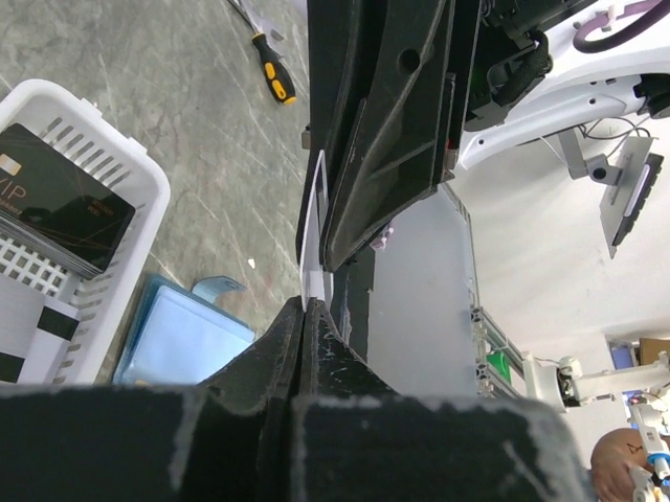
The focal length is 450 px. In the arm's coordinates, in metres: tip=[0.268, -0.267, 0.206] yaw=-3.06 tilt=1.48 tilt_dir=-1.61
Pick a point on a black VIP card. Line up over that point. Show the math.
Black VIP card: pixel (23, 185)
Going straight down, the gripper lands at: (82, 378)
Gap right in the picture ≈ -0.055 m
Gap up in the picture ≈ 0.100 m
Picture right, in the arm's axes = (cos(yaw), sin(yaw)) = (cos(-3.06), sin(-3.06)) = (-0.997, -0.082)
Picture up, in the arm's axes = (-sin(yaw), cos(yaw)) = (0.082, -0.997)
Move = gap right × picture right + gap up × picture up = -0.055 × (-0.997, -0.082) + 0.100 × (0.082, -0.997) = (0.063, -0.095) m
Goal = tip + move = (0.268, -0.267) + (0.063, -0.095) = (0.331, -0.362) m
Distance to move = √(0.063² + (-0.095)²) = 0.114 m
Already lined up (within 0.02 m)? 0.114 ≥ 0.02, so no
